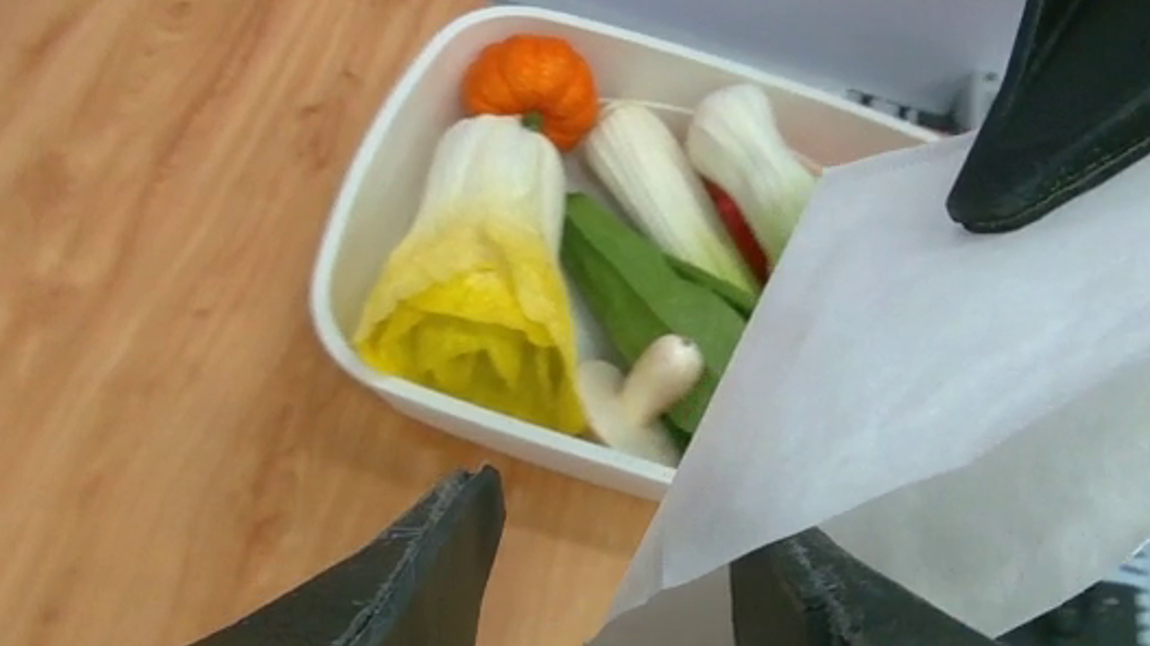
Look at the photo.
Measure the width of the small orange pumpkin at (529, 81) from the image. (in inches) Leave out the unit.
2
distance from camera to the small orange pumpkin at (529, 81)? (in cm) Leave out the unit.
55
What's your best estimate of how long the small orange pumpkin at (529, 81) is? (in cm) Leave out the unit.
8
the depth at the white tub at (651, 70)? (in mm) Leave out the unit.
582
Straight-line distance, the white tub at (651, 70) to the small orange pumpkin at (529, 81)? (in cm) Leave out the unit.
8
